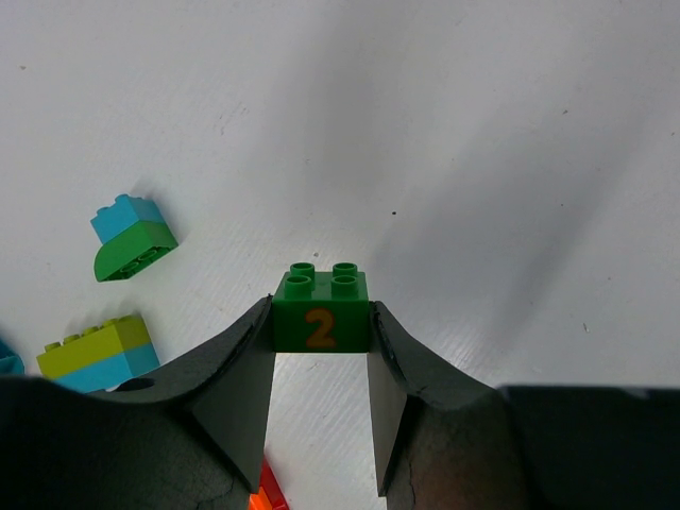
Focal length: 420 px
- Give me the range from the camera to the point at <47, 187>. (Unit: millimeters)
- The camera is 312mm from the point at <47, 187>.
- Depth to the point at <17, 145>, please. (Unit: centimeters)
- Looks like 31.6cm.
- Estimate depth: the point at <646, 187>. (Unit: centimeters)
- 25.3cm.
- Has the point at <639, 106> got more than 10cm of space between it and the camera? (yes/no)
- yes
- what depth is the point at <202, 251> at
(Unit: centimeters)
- It's roughly 29.5cm from the lens.
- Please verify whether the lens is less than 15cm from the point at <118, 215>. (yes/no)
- no
